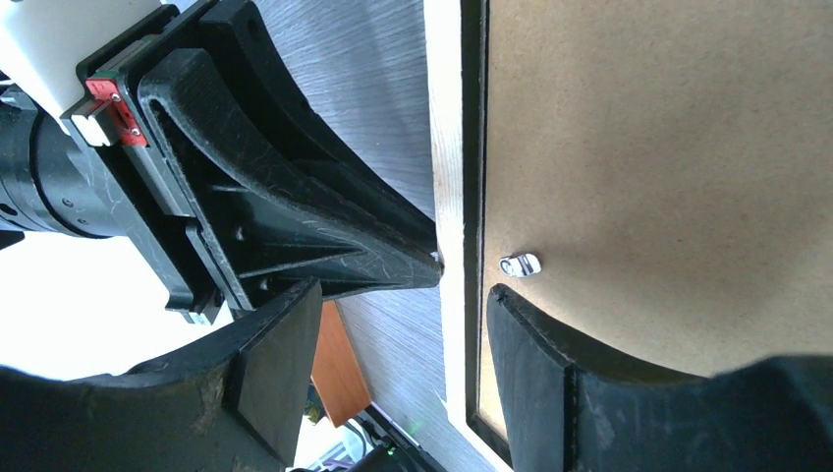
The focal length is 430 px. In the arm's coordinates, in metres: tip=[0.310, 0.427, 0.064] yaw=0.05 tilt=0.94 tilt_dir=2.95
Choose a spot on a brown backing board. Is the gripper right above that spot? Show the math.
Brown backing board: pixel (660, 125)
Going straight down, the gripper lands at: (480, 250)
Offset right in the image ~ 0.046 m
Offset up in the image ~ 0.068 m
Image right, in the arm's axes = (cos(yaw), sin(yaw)) = (cos(0.05), sin(0.05)) = (0.999, 0.050)
Image up, in the arm's axes = (-sin(yaw), cos(yaw)) = (-0.050, 0.999)
Move = offset right * image right + offset up * image up = 0.046 * (0.999, 0.050) + 0.068 * (-0.050, 0.999) = (0.043, 0.070) m
New position = tip + move = (0.310, 0.427) + (0.043, 0.070) = (0.353, 0.497) m
Distance to move = sqrt(0.043**2 + 0.070**2) = 0.082 m
Lined up (within 0.02 m)? 0.082 >= 0.02, so no
